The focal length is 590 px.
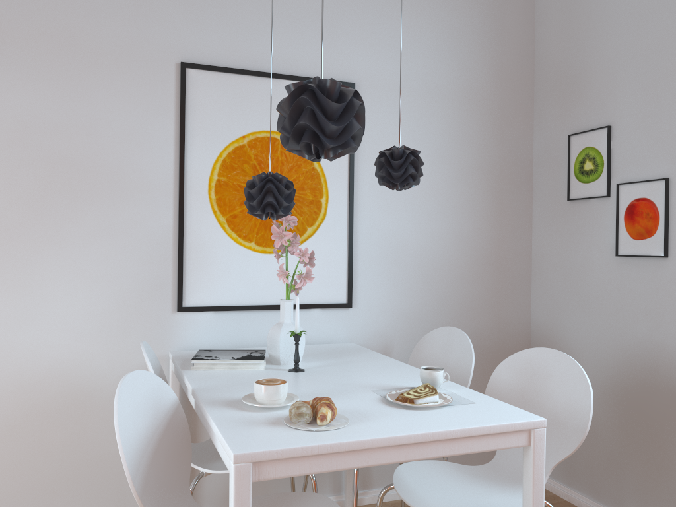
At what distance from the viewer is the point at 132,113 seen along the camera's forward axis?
7.90 ft

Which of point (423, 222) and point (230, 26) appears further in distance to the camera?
point (423, 222)

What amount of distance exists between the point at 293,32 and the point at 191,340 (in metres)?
1.44

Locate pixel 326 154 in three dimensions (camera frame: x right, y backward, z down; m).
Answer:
(0.02, -1.94, -0.31)

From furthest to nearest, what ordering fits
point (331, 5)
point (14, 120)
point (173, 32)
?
point (331, 5)
point (173, 32)
point (14, 120)

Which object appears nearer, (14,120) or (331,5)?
(14,120)

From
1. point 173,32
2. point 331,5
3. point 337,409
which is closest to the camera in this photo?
point 337,409

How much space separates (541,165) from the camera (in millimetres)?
3058

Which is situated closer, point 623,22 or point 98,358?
point 98,358

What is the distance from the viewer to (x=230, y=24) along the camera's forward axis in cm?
255

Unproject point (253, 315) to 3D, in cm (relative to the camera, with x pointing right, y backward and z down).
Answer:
(-29, -259, 30)

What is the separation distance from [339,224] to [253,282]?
49cm

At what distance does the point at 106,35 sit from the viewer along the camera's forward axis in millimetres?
2371

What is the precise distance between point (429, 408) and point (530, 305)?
1.71m

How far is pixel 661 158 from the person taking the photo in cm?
240

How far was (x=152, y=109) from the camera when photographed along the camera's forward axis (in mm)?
2434

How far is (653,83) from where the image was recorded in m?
2.44

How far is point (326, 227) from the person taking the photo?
2.70 m

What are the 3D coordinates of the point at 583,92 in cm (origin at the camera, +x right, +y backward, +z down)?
(126, -280, -74)

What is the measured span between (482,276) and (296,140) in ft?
4.98

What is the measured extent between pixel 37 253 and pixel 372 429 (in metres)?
1.56

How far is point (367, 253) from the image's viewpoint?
278 centimetres

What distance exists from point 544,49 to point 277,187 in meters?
1.96
